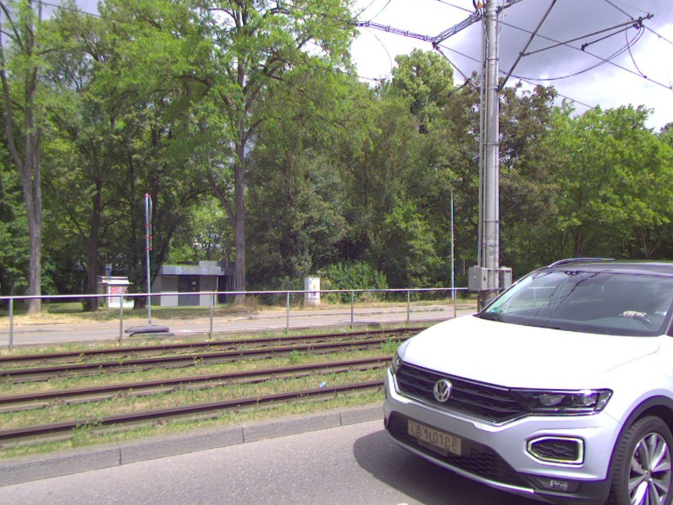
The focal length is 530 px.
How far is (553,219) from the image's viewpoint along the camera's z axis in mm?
35731

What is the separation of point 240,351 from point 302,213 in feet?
51.1

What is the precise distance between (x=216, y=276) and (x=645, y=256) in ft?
126

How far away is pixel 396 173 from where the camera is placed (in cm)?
3290

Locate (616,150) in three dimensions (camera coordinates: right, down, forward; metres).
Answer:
(17.03, -5.95, 34.27)

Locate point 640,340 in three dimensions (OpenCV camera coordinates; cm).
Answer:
(189, 53, 349)

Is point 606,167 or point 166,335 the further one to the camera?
point 606,167

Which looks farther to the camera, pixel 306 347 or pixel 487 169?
pixel 487 169

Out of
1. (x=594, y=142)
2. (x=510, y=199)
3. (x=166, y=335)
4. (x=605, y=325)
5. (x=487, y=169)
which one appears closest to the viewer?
(x=605, y=325)

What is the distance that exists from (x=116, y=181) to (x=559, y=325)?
27.7m

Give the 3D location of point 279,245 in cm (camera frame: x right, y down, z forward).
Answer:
(-295, -35, 2696)

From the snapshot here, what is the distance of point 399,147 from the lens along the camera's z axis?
100 ft

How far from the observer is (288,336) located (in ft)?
38.7

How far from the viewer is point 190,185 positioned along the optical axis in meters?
30.7

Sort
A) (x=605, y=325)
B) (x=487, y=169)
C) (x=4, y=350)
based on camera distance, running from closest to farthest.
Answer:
1. (x=605, y=325)
2. (x=4, y=350)
3. (x=487, y=169)

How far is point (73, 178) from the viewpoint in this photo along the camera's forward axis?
25.5 metres

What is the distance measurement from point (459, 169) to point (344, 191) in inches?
277

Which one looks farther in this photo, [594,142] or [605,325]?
[594,142]

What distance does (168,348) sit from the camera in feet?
33.0

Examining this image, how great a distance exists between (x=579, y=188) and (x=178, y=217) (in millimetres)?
25953

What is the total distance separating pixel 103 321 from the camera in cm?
1637

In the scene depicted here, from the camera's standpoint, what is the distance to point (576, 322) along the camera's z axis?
3906mm

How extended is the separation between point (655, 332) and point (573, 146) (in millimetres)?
36753
